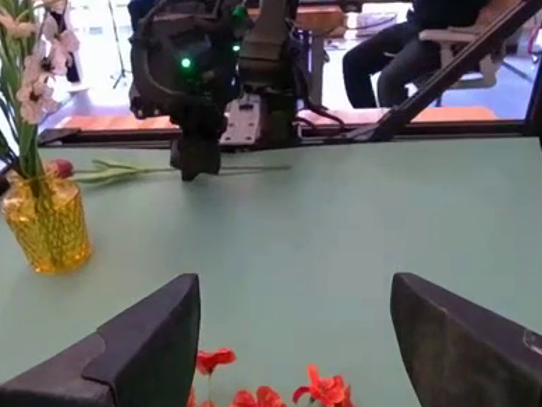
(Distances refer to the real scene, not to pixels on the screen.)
Q1. what is distance between point (335,167) and point (488,156)
A1. Approximately 20.6 cm.

Q2. Judging from the image, how far is point (28,335) from point (116,180)?
A2. My estimate is 27.2 cm.

Q3. From where this photo was taken, how far away is point (140,81)?
A3. About 45.1 cm.

Q4. What's the spatial distance between point (318,148) and point (140,81)?
A4. It's about 29.0 cm.

